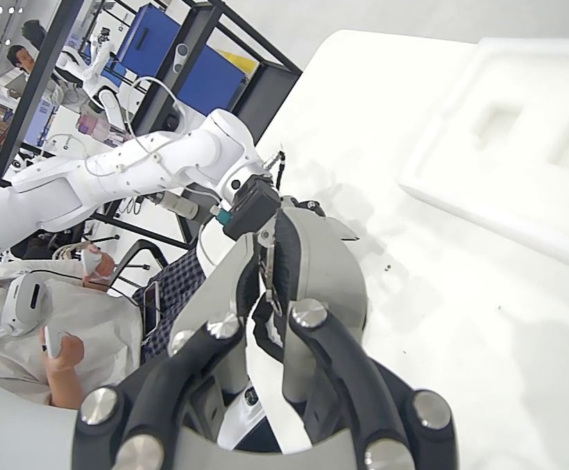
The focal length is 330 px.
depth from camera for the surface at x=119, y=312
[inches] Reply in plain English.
The depth of the surface at x=119, y=312 is 37.6 in.
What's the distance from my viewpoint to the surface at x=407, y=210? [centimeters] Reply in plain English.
From the viewpoint of this photo, the surface at x=407, y=210 is 44.3 cm away.
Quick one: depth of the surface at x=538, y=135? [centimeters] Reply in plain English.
Looking through the camera, the surface at x=538, y=135 is about 32.4 cm away.
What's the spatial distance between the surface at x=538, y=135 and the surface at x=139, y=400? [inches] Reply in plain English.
A straight line from the surface at x=538, y=135 to the surface at x=139, y=400 would be 16.0 in long.
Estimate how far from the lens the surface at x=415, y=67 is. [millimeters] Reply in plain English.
Seen from the camera, the surface at x=415, y=67 lies at a depth of 508 mm.
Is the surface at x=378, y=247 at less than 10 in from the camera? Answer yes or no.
No
